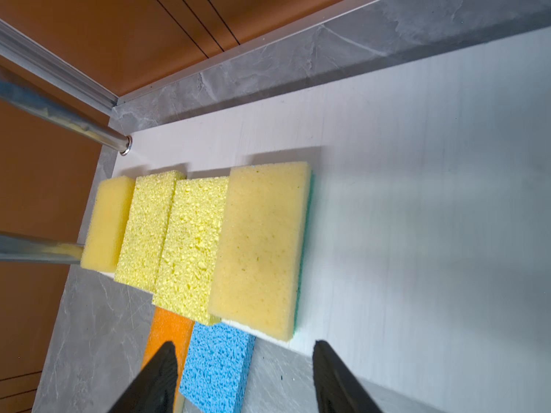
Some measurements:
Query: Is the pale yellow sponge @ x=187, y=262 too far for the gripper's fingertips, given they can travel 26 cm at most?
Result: nope
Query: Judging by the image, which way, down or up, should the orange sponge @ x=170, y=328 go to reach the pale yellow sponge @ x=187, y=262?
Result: up
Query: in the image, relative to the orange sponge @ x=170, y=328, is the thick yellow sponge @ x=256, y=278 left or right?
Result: right
